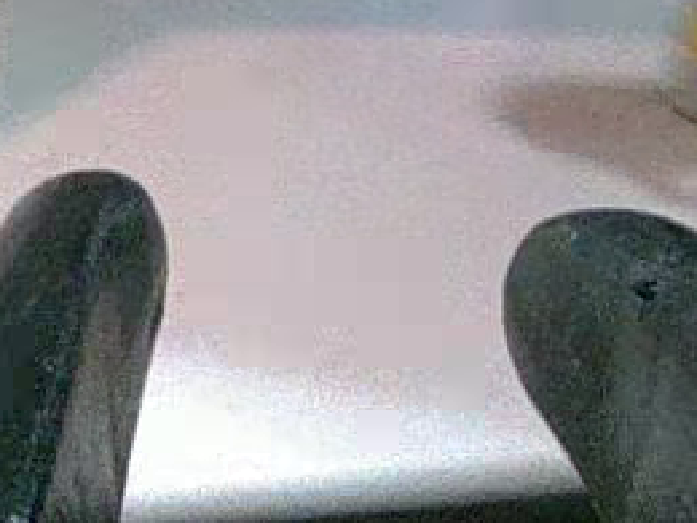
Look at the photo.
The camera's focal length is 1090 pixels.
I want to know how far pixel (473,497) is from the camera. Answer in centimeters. That's 22.2 centimeters.
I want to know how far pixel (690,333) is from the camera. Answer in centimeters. That's 7.4 centimeters.
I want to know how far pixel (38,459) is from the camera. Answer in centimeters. That's 6.1 centimeters.
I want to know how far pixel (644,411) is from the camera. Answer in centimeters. That's 8.0 centimeters.
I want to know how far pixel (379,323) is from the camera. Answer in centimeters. That's 26.3 centimeters.
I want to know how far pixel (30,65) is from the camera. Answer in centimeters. That's 40.8 centimeters.
